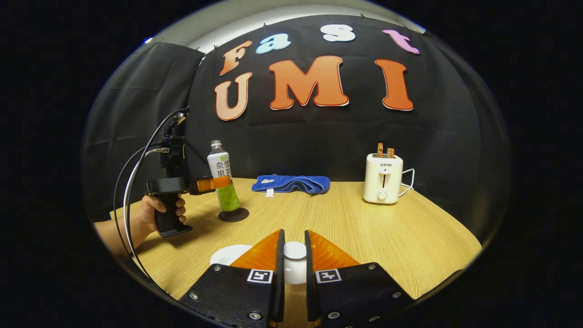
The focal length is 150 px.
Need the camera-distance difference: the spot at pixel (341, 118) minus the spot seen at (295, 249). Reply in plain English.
The spot at pixel (341, 118) is farther by 0.415 m.
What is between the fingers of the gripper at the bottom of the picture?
A small white cylindrical object is between the gripper's orange fingers, though it's not clear whether they are touching it.
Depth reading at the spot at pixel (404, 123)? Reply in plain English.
Maybe 0.421 m.
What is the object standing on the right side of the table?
It is a white toaster with slices of bread sticking out of the top.
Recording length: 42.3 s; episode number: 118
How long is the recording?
The recording is 42.3 seconds long.
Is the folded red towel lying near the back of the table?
There is a folded towel near the back of the table, but it is blue, not red.
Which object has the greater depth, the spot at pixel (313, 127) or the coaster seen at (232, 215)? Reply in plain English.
The spot at pixel (313, 127) lies farther out.
